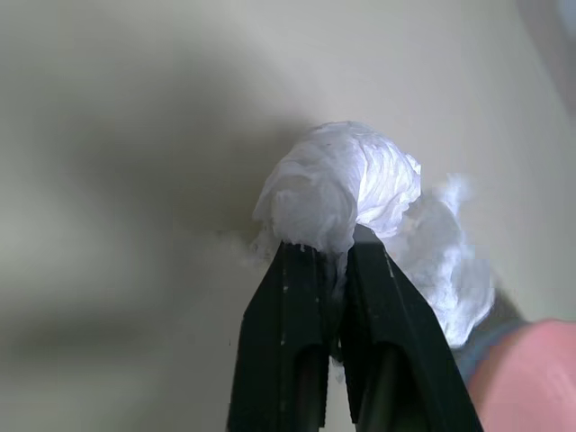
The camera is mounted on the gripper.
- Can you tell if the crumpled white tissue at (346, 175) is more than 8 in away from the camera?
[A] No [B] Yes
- A
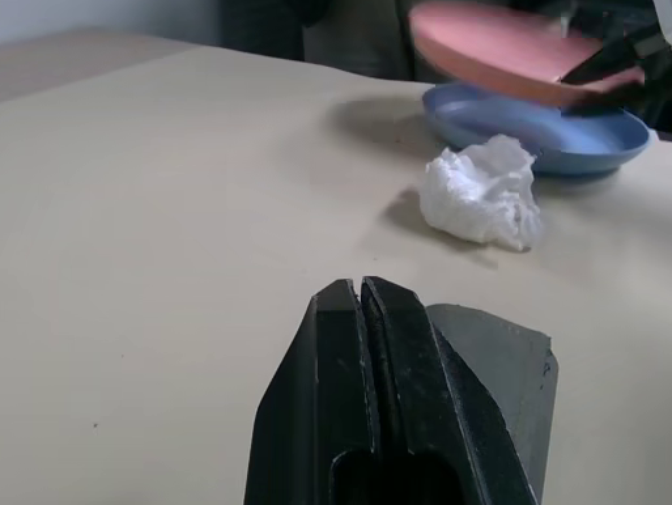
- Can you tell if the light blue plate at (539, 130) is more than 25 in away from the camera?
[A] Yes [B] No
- B
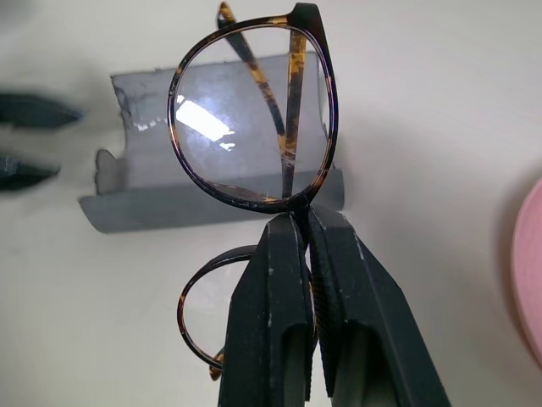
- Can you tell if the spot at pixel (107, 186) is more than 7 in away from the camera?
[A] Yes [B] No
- A
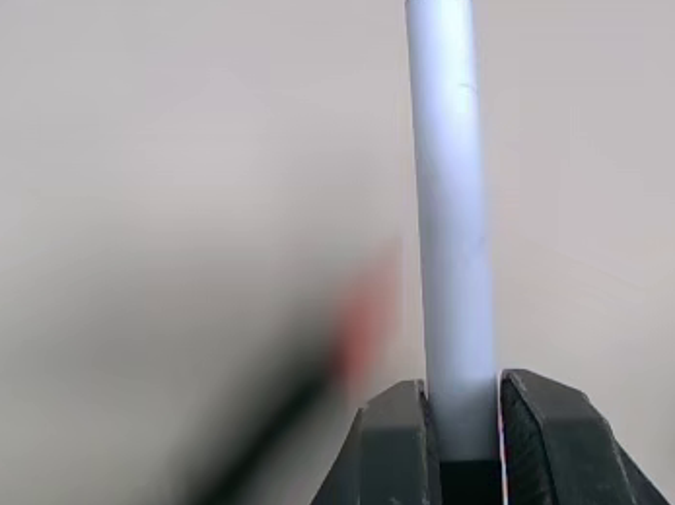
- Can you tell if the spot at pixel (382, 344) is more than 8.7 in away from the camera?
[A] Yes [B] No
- B
